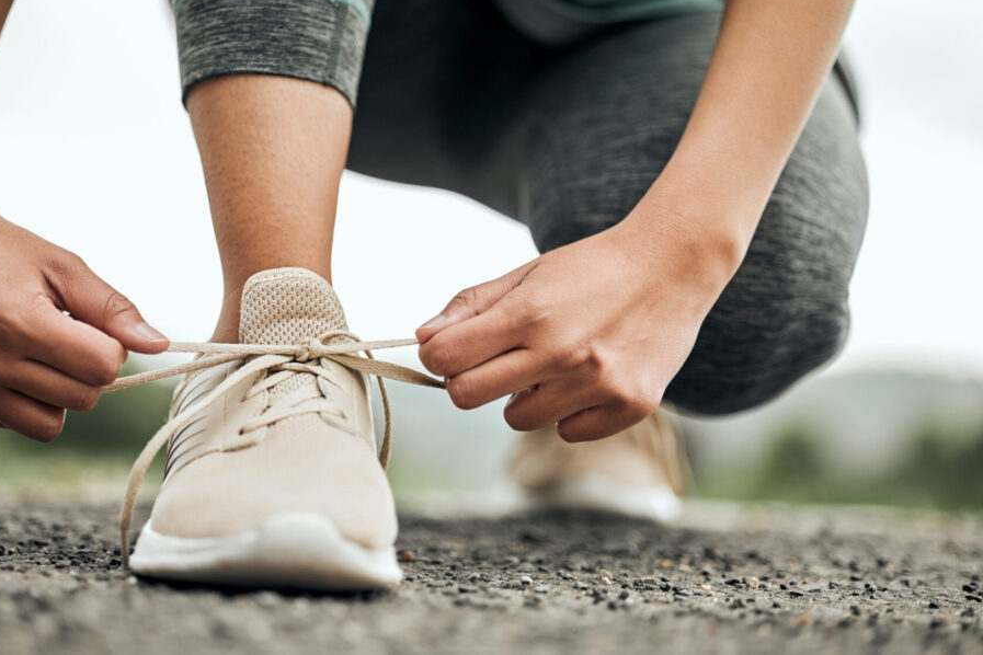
The white sneaker located at [274, 459] is approximately 9.5 cm in width.
The distance between the lens and the white rubber sole located at [270, 558] is 46.7 cm.
The distance separating the white rubber sole located at [270, 558] and the white sneaker located at [274, 459] is roughly 5.5 cm.
